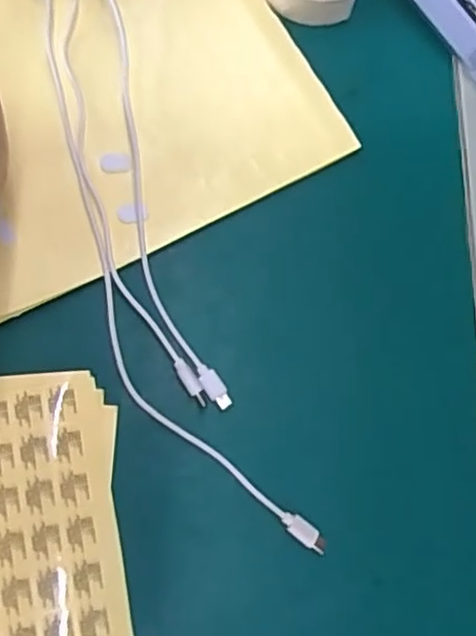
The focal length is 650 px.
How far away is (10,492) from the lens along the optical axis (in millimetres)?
319

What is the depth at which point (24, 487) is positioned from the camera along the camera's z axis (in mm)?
321

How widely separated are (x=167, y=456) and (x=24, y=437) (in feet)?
0.243

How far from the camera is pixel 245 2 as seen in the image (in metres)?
0.408

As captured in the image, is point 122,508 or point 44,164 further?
point 44,164

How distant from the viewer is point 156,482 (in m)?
0.339

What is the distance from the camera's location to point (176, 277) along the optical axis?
367 millimetres

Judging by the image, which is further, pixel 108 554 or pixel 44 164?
pixel 44 164

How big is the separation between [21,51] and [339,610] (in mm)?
366

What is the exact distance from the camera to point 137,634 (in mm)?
324

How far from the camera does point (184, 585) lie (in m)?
0.330

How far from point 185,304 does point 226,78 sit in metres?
0.143

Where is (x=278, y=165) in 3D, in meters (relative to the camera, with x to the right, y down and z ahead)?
(0.024, -0.090, 0.385)

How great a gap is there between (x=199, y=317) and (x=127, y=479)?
3.78 inches

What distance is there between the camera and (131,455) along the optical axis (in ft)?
1.118

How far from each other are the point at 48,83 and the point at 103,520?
25.4 centimetres

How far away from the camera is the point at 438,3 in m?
0.399

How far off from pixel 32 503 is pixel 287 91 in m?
0.277

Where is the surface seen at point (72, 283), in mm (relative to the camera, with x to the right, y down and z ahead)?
(-89, -18, 346)

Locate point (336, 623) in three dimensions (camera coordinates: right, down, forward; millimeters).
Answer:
(51, 157, 336)
